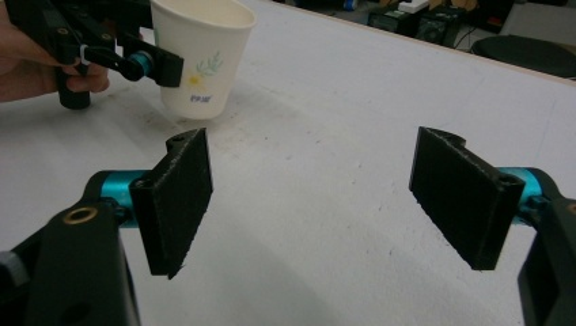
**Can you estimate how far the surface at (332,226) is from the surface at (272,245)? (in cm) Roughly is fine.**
~4 cm

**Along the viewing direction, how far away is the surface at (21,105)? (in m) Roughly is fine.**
~0.29 m

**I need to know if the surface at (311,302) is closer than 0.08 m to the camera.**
No

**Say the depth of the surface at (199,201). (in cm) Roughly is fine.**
~10 cm

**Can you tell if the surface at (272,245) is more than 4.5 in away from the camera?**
Yes

